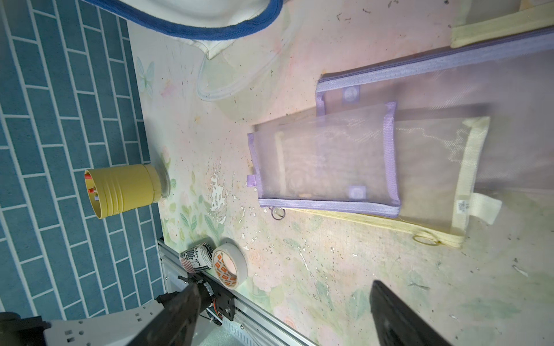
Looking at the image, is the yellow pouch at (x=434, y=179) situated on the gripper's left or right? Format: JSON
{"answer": "right"}
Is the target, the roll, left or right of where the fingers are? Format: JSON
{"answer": "left"}
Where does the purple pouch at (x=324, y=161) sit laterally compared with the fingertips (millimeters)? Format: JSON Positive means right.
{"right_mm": 60}
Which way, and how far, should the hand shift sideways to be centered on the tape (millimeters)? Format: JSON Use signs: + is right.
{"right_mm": -131}
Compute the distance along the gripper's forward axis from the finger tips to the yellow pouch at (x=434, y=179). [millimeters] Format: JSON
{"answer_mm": 120}
